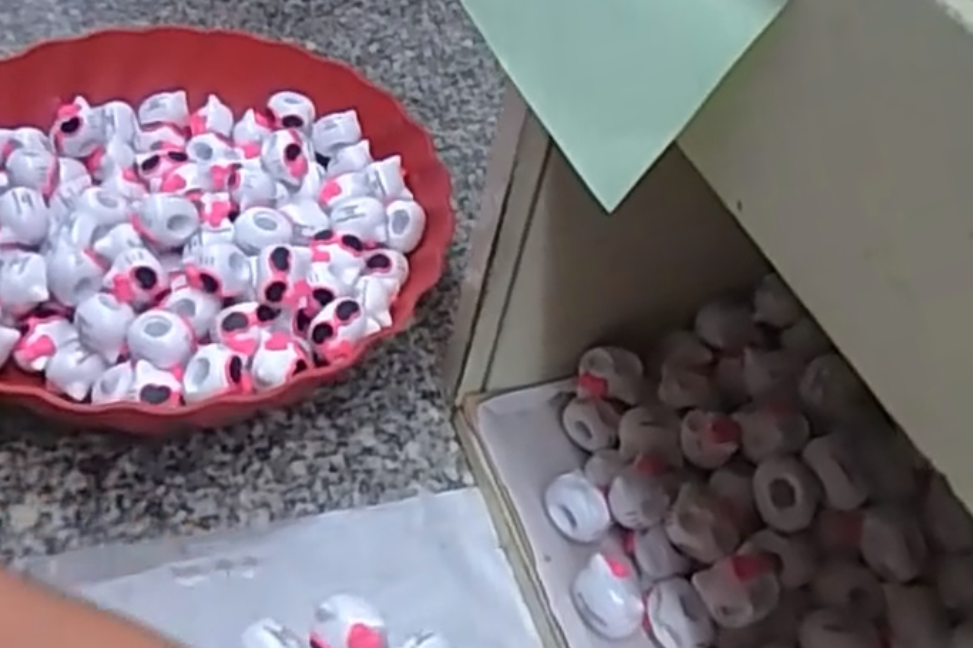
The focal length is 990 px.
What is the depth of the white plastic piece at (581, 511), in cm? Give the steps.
Edges: (551, 482), (604, 535)
Real size ≈ 2.8 cm
Size in pixels = √((604 − 551)² + (535 − 482)²) = 75 px
Depth = focal length × real size / size in pixels = 990 × 2.8 / 75 = 37.0 cm
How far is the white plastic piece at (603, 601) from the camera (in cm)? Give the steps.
Edges: (607, 553), (607, 639)
Real size ≈ 3.0 cm
Size in pixels = 639 − 553 = 86 px
Depth = focal length × real size / size in pixels = 990 × 3.0 / 86 = 34.5 cm
